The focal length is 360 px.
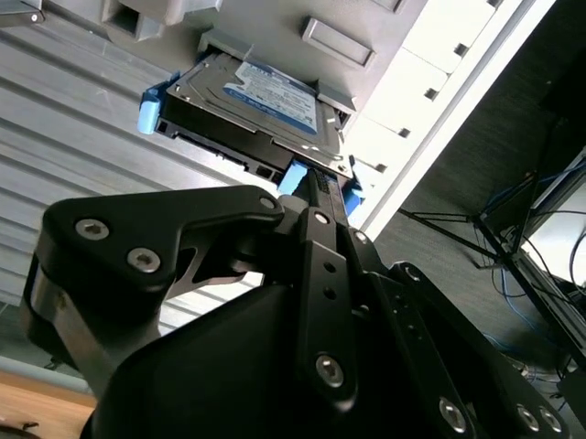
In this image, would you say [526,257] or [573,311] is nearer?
[573,311]

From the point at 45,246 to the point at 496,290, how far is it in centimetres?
173.5

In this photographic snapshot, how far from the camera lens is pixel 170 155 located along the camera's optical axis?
350mm

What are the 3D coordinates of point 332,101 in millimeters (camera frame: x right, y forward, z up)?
(31, 277, 88)

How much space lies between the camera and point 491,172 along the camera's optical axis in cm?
121.4

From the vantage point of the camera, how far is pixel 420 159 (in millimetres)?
345

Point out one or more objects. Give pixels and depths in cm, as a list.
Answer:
- disk [270, 96]: 22.7 cm
- holder [385, 137]: 33.6 cm

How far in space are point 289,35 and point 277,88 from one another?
0.066 m

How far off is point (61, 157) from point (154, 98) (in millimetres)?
252

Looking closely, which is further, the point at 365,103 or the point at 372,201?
the point at 372,201

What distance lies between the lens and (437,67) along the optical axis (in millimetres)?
302

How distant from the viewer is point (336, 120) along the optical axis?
10.04 inches

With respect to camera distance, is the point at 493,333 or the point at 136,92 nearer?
the point at 136,92

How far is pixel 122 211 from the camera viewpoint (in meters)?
0.082

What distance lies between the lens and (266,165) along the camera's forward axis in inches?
7.31

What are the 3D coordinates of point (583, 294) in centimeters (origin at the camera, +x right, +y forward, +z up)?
(107.2, 131.7, -28.3)

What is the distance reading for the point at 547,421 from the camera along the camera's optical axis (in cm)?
7.7

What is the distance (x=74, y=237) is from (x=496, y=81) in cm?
124.9
